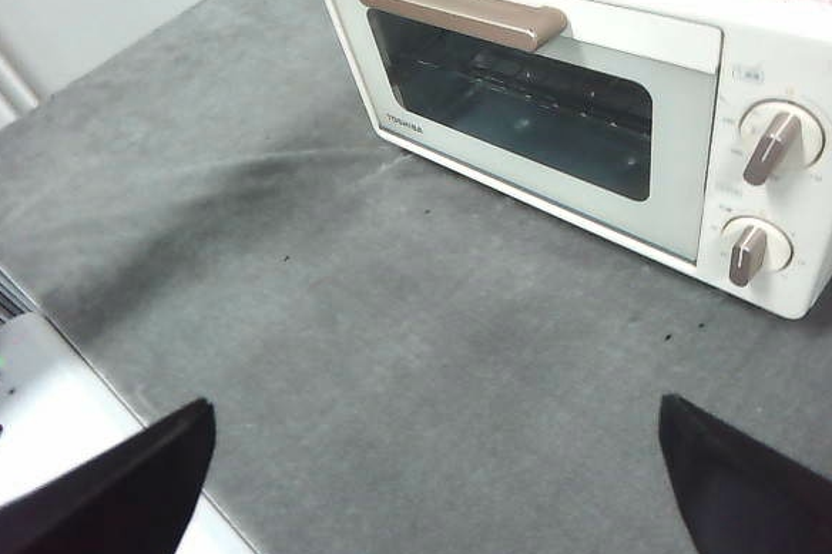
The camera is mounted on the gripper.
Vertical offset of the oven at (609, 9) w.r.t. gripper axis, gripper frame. 74 millimetres up
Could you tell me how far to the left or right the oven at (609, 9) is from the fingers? 83 millimetres right
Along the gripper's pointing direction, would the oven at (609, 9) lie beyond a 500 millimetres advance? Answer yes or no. no
